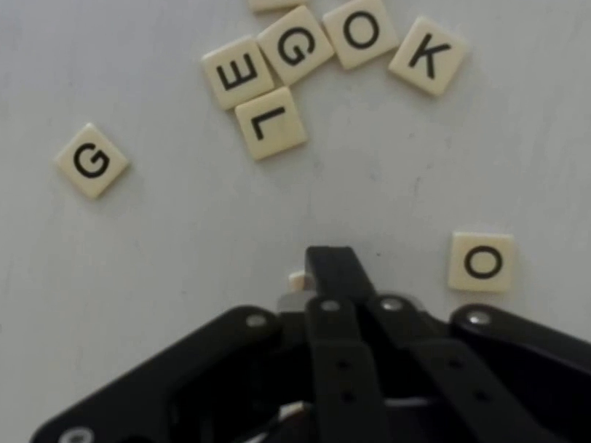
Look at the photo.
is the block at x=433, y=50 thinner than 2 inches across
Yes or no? Yes.
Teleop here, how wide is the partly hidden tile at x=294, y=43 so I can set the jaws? 0.7 inches.
